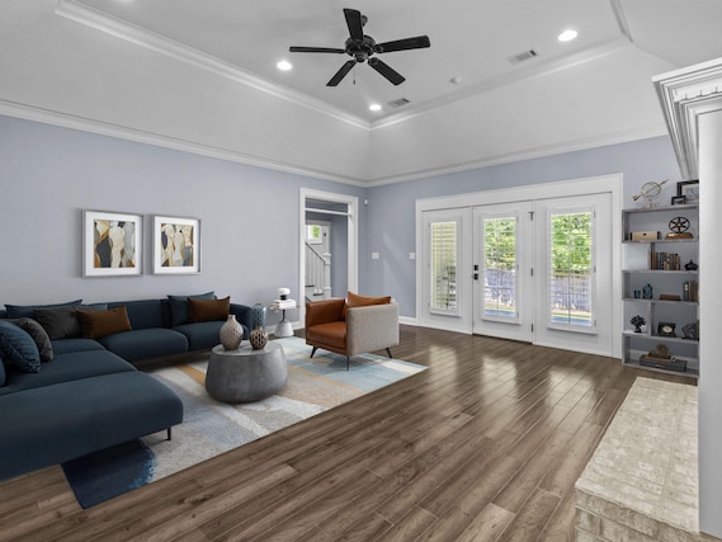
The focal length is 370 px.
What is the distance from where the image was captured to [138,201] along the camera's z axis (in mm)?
4890

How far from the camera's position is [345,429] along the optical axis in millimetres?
2866

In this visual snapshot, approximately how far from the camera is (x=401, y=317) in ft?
24.5

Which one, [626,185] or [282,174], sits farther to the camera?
[282,174]

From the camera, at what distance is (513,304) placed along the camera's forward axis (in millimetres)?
5897

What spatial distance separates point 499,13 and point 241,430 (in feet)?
13.9

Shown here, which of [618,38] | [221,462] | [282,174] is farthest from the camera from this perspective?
[282,174]

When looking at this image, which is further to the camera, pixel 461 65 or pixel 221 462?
pixel 461 65

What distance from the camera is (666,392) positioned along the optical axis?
3.27 m

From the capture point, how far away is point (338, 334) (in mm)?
4365

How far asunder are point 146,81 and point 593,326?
21.0 ft

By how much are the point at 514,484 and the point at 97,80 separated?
5.34 metres

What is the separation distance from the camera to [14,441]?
1983 millimetres

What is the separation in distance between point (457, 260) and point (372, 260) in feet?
6.52

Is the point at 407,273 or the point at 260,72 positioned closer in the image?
the point at 260,72

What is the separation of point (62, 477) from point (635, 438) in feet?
11.7

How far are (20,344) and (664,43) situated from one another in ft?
19.5

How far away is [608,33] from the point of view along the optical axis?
148 inches

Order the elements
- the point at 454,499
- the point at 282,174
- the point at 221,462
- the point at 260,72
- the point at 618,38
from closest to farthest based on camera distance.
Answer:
the point at 454,499 < the point at 221,462 < the point at 618,38 < the point at 260,72 < the point at 282,174

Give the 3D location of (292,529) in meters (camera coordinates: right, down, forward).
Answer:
(-0.33, 1.26, 1.81)

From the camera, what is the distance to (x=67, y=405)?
7.37 feet

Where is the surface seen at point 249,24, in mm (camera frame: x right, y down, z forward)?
(-1087, -2398, 3618)

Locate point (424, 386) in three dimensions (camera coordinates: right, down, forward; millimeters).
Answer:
(649, 1179, 3790)
